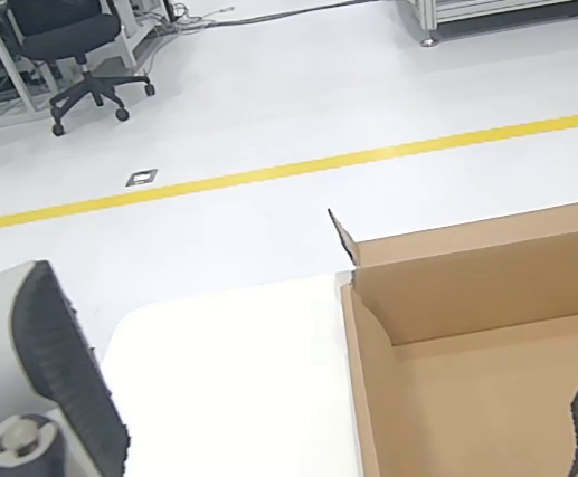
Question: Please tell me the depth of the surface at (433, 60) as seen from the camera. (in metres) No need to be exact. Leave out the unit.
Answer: 2.85

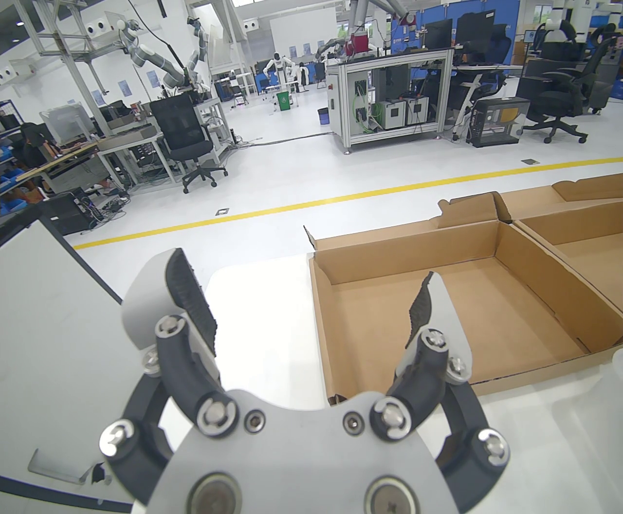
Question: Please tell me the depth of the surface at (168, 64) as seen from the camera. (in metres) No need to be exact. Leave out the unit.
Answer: 2.77

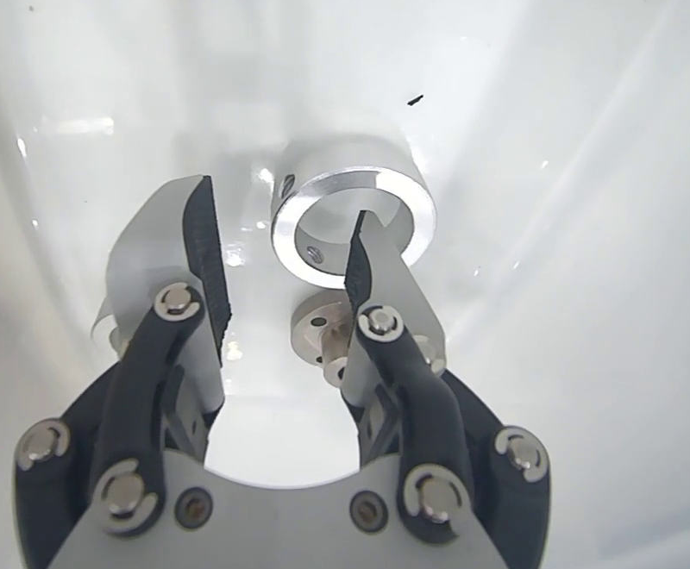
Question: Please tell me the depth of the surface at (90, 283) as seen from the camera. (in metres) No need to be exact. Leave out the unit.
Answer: 0.15

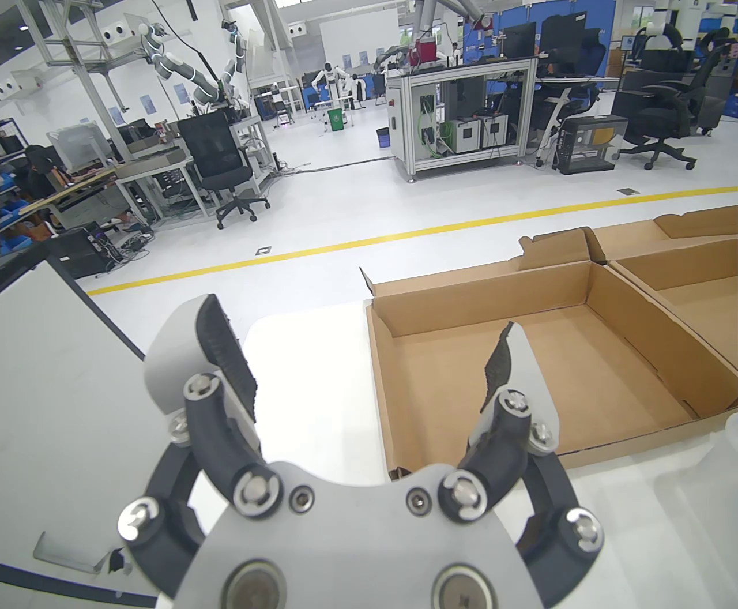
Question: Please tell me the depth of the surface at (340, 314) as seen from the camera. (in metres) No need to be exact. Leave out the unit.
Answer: 0.48

